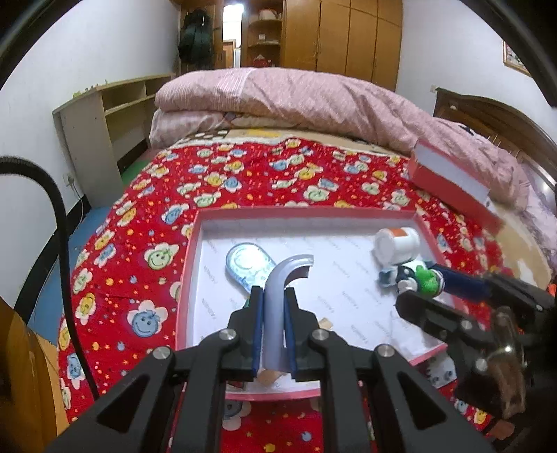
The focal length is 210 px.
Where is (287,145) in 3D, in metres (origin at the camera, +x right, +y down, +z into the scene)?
(0.041, -0.208, 0.449)

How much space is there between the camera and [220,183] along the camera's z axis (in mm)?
329

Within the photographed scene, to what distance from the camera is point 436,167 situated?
415 mm

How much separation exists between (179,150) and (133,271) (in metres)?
0.357

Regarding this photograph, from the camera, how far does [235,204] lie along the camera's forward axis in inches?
10.87

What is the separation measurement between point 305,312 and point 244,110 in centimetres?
66.0

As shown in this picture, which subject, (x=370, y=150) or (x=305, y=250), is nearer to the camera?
(x=305, y=250)

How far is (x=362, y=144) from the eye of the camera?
1.972 feet

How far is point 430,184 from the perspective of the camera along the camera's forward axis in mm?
346

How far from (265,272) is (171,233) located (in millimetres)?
126

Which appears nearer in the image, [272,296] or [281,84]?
[272,296]

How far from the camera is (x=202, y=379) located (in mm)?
55

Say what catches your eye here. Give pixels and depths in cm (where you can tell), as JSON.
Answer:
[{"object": "folded pink quilt", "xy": [313, 101], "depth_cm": 58.0}, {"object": "clear blue oval case", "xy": [249, 265]}, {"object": "shallow pink box", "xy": [190, 265], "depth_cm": 18.4}, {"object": "box lid", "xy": [453, 181]}]

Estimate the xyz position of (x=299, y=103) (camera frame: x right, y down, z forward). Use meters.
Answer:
(0.096, -0.427, 0.576)

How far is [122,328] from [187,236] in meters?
0.124

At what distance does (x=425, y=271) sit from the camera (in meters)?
0.115

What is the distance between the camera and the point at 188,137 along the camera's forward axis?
1.955 feet

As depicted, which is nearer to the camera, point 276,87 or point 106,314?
point 106,314
